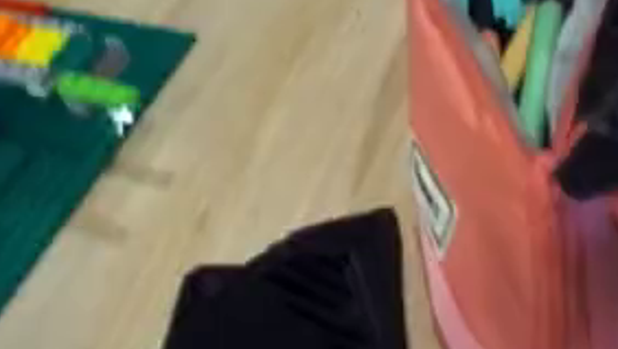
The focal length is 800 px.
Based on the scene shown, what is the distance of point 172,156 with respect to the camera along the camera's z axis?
1.144 ft

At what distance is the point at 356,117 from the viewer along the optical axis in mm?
342

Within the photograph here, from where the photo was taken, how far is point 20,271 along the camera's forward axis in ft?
1.059

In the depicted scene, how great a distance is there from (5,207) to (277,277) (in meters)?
0.214

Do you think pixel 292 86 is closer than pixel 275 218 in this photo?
No

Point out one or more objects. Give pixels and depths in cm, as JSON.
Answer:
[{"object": "pink bag", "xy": [496, 229], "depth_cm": 20.9}]

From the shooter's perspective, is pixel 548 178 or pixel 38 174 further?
pixel 38 174

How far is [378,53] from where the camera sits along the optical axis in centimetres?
36.5

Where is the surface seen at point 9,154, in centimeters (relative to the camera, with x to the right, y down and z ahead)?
(-13.0, -0.9, 36.2)

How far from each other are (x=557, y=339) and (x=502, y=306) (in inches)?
0.71

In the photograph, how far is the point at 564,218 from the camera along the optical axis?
0.622 ft

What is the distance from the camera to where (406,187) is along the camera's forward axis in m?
0.314

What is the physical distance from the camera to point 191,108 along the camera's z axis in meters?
0.365

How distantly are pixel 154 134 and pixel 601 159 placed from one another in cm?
24.1

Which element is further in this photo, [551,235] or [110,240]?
[110,240]

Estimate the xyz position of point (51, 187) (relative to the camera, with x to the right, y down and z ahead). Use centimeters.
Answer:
(-10.7, 0.6, 34.7)

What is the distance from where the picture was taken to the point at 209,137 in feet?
1.155

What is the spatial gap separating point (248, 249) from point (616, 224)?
15.5 cm
